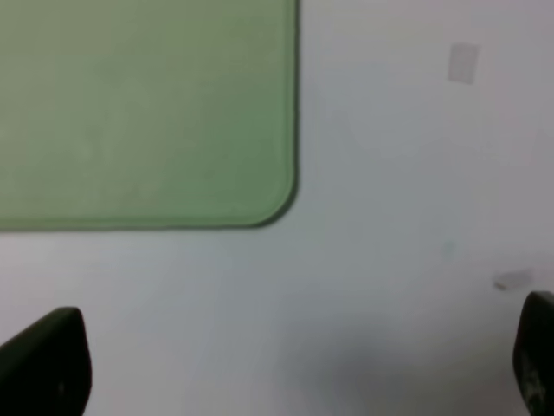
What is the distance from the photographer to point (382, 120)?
383mm

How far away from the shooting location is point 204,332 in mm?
364

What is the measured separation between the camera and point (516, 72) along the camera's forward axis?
39.2cm

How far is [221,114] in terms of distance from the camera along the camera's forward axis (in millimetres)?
373

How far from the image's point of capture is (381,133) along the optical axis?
15.04 inches

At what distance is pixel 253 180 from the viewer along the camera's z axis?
37.1cm

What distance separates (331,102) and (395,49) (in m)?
0.061

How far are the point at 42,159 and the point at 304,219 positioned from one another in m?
0.184

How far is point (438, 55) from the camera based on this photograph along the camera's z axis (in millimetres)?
389

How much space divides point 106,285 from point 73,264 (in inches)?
1.05

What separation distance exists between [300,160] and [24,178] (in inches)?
7.45

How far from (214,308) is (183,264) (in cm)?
3.7

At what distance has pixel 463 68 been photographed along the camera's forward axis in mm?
389

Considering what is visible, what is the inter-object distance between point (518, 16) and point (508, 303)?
211mm

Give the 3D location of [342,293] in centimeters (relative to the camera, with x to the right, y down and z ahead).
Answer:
(4.7, 6.2, 37.3)

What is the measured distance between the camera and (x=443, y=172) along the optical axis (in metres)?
0.384

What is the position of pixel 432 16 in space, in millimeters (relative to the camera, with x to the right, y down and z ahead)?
(115, -139, 390)

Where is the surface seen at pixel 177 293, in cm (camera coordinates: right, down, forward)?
(-6.8, 6.1, 36.4)
